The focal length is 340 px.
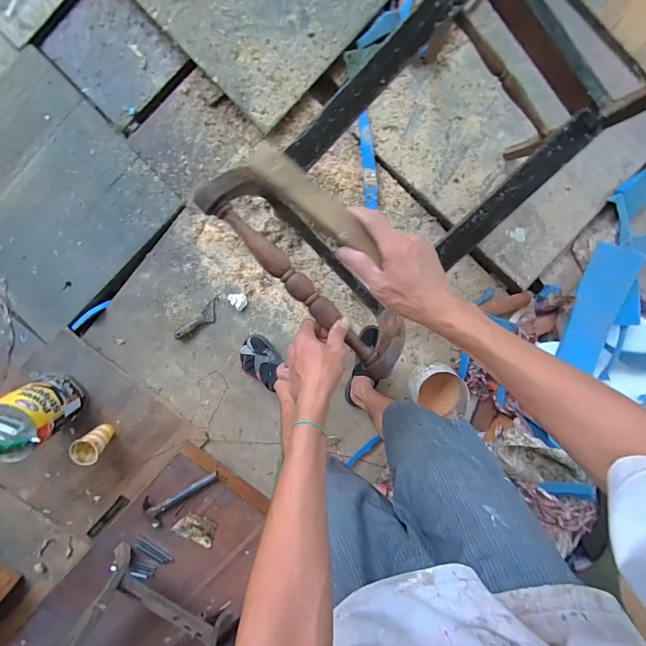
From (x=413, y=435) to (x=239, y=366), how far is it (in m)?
0.659

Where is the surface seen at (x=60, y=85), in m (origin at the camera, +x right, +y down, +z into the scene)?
(-0.739, -0.668, 0.954)

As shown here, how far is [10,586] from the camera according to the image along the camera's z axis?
119.4cm

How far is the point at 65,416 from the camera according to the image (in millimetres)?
975

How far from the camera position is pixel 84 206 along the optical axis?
0.999 meters

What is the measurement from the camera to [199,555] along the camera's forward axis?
1221 mm

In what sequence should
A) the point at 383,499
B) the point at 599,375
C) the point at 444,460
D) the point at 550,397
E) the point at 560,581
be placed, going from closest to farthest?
the point at 550,397 < the point at 560,581 < the point at 444,460 < the point at 383,499 < the point at 599,375

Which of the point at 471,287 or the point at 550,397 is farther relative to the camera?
the point at 471,287

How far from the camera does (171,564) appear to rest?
1.178 m

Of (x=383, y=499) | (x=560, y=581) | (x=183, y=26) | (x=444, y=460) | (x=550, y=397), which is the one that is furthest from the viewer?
(x=183, y=26)

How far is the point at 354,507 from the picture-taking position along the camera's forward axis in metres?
0.554

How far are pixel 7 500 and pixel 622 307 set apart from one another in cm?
206.9

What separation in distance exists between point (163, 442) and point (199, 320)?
0.434m

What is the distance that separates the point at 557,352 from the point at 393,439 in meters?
0.674

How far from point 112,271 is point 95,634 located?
4.176 ft

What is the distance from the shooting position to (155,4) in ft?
2.952

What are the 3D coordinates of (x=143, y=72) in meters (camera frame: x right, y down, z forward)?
(-0.510, -0.715, 0.966)

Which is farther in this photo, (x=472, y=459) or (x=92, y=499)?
(x=92, y=499)

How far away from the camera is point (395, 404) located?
699 millimetres

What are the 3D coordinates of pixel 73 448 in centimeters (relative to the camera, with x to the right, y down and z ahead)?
(-72.9, 36.6, 99.3)

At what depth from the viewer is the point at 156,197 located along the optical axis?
0.988 m

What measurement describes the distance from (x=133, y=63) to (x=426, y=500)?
129.9 cm

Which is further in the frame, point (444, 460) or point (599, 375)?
point (599, 375)
